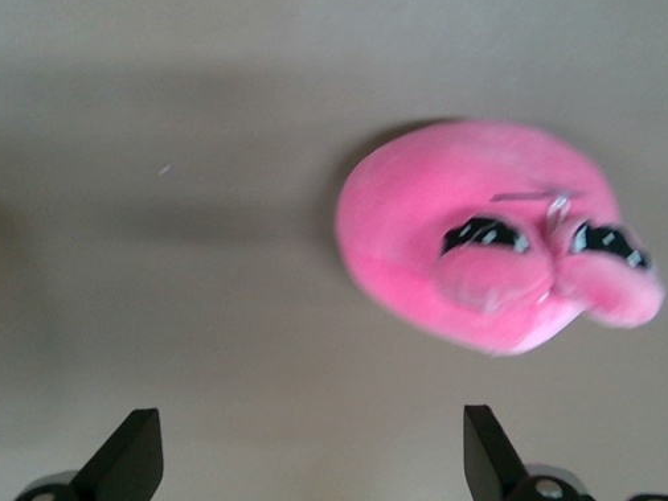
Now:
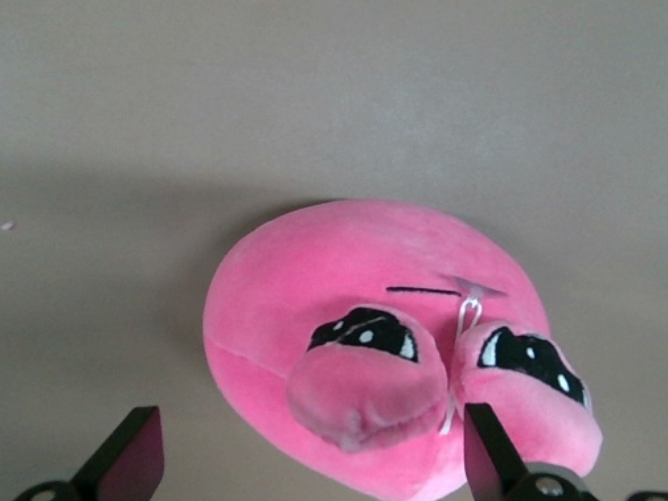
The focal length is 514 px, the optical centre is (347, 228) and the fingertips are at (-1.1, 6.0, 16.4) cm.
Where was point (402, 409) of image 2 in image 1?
[522, 286]
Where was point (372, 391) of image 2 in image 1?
[502, 276]
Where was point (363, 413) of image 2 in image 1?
[496, 290]
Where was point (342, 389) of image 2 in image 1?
[481, 276]
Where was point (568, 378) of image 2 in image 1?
[637, 254]
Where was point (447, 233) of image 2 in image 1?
[534, 145]
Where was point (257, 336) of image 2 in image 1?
[392, 242]
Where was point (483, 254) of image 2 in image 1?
[564, 159]
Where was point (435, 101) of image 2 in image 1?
[510, 21]
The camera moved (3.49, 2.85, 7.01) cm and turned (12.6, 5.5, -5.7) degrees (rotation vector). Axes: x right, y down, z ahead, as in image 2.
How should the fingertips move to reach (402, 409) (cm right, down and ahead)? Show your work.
Match in image 1: (522, 286)
Lens distortion: small
Corrected for the turn = (522, 286) rotated by (-12.6, -5.5, 5.7) degrees = (464, 417)
Disparity in x = 464 - 402 = 62 px
Pixels from centre = 464 - 347 = 117 px
Depth = (focal length * move right - pixels from centre * move ahead) / disparity = (514 * 3.49 - 117 * 7.01) / 62 = (1793.86 - 820.17) / 62 = 973.69 / 62 = 15.7 cm
Right of the camera = (x - centre x) * depth / focal length = (402 - 347) * 15.7 / 514 = 1.7 cm
Down from the camera = (y - centre y) * depth / focal length = (409 - 228) * 15.7 / 514 = 5.5 cm
Offset = (right, down, depth) - fingertips = (1.7, 5.5, 15.7) - (-1.1, 6.0, 16.4) = (2.8, -0.5, -0.7) cm
Between the fingers? maybe
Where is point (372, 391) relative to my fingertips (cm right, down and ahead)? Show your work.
Match in image 1: (502, 276)
Lens distortion: small
Corrected for the turn = (502, 276) rotated by (-12.6, -5.5, 5.7) degrees = (444, 405)
Disparity in x = 444 - 372 = 72 px
Pixels from centre = 444 - 347 = 97 px
Depth = (focal length * move right - pixels from centre * move ahead) / disparity = (514 * 3.49 - 97 * 7.01) / 72 = (1793.86 - 679.97) / 72 = 1113.89 / 72 = 15.5 cm
Right of the camera = (x - centre x) * depth / focal length = (372 - 347) * 15.5 / 514 = 0.8 cm
Down from the camera = (y - centre y) * depth / focal length = (391 - 228) * 15.5 / 514 = 4.9 cm
Offset = (right, down, depth) - fingertips = (0.8, 4.9, 15.5) - (-1.1, 6.0, 16.4) = (1.9, -1.1, -0.9) cm
Between the fingers? maybe
